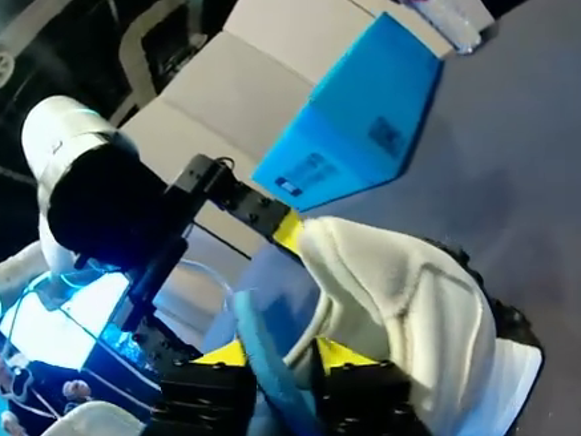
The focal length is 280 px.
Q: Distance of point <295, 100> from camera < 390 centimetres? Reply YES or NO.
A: YES.
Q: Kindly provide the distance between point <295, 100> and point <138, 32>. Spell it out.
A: Three hundred forty-seven centimetres.
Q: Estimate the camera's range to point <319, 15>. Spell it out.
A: One hundred sixty-eight centimetres.
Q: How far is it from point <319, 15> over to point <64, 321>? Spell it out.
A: Two hundred seventy-two centimetres.
